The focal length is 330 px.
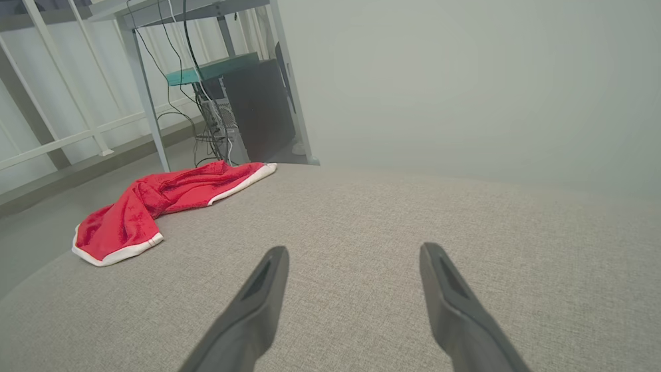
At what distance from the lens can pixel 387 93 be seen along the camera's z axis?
0.800 meters

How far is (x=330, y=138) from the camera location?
966 mm

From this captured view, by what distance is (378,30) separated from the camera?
748 millimetres

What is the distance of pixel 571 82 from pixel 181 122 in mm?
2607

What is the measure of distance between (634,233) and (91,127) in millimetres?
2658

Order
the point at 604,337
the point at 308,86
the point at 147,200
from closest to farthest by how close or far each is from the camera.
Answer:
the point at 604,337 < the point at 147,200 < the point at 308,86

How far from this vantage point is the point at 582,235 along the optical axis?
0.950 feet

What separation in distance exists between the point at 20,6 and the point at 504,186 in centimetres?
249.6

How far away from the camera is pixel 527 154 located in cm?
66.8

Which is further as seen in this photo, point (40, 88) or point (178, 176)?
point (40, 88)

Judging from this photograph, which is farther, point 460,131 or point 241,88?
point 241,88

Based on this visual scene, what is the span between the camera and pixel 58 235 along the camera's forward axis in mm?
1549

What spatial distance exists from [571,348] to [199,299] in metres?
0.313

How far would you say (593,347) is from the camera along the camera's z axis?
0.189 meters

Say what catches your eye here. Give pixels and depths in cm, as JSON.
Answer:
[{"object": "shorts", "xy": [158, 209], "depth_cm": 51.0}]

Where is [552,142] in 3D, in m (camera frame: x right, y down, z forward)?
(0.439, -0.088, 0.631)

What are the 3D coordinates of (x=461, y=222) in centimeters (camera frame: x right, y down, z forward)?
(14.1, 3.9, 34.3)

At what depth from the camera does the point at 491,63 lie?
2.107ft
